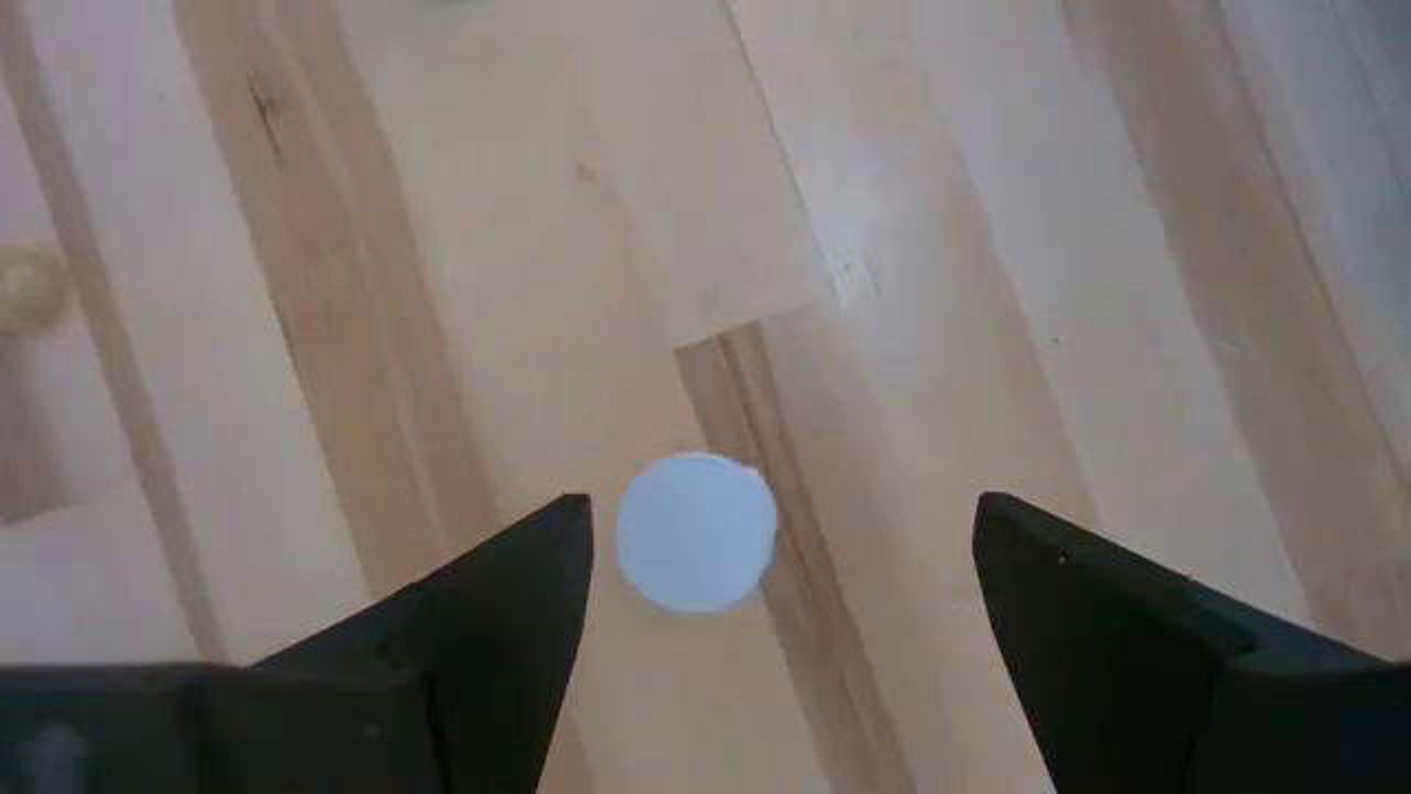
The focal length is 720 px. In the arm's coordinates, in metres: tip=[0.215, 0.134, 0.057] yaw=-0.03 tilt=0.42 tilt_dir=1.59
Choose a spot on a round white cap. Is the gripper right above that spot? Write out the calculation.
Round white cap: pixel (695, 530)
Spot straight below the gripper: (782, 515)
Error right in the picture ≈ -0.014 m
Error up in the picture ≈ -0.002 m
Picture right, in the arm's axes = (cos(yaw), sin(yaw)) = (cos(-0.03), sin(-0.03)) = (1.000, -0.030)
Picture up, in the arm's axes = (-sin(yaw), cos(yaw)) = (0.030, 1.000)
Move = error right · picture right + error up · picture up = -0.014 · (1.000, -0.030) + (-0.002) · (0.030, 1.000) = (-0.014, -0.002) m
Target = tip + move = (0.215, 0.134) + (-0.014, -0.002) = (0.201, 0.132) m
Length of the move = √((-0.014)² + (-0.002)²) = 0.014 m
Lined up (within 0.02 m)? 0.014 < 0.02, so yes
